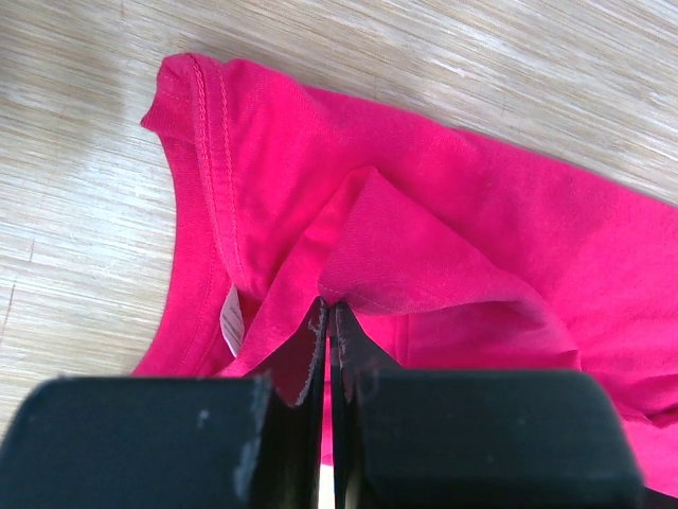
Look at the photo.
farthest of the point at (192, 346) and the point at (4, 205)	The point at (192, 346).
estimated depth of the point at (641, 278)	8 in.
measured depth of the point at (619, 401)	10 in.
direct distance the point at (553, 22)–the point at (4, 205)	9 in.
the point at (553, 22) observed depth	6 in.
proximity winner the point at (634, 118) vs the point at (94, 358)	The point at (634, 118).
